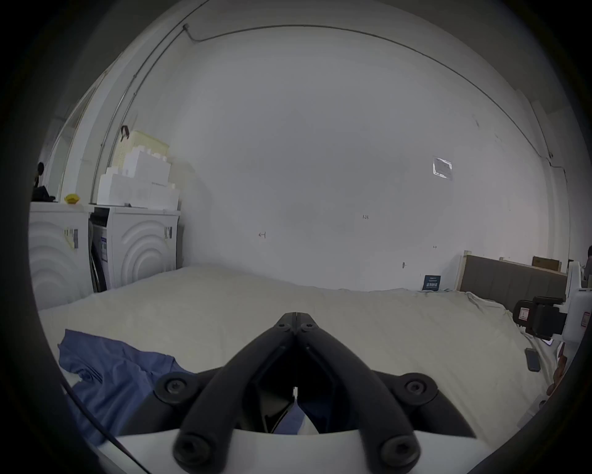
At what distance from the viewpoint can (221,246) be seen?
1.112 meters

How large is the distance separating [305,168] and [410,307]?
3.298ft

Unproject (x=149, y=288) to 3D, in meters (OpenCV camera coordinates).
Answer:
(-0.600, 0.208, 0.530)

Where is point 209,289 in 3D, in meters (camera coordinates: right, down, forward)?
(-0.384, 0.230, 0.695)

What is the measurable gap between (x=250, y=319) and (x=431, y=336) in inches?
26.00

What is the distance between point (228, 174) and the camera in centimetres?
108.6

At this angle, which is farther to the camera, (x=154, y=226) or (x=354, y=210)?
(x=354, y=210)

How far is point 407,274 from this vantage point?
105.4cm

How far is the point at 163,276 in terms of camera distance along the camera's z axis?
685mm

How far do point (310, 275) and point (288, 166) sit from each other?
2.328 ft

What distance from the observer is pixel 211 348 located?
34.7 cm

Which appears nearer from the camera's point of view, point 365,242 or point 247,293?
point 247,293

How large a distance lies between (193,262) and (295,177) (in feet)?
3.068

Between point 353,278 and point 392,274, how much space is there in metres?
0.283

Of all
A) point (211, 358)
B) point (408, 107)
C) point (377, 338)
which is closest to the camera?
point (211, 358)

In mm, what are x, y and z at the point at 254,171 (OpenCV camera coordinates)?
(-275, -431, 1074)

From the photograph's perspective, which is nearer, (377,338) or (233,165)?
(377,338)

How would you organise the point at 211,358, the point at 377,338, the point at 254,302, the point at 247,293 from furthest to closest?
1. the point at 247,293
2. the point at 254,302
3. the point at 377,338
4. the point at 211,358

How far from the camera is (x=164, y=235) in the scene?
0.873 metres

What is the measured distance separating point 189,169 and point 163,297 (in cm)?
99.3

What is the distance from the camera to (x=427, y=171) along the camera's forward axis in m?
1.009

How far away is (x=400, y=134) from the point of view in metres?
1.005

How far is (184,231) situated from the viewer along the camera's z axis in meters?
1.126
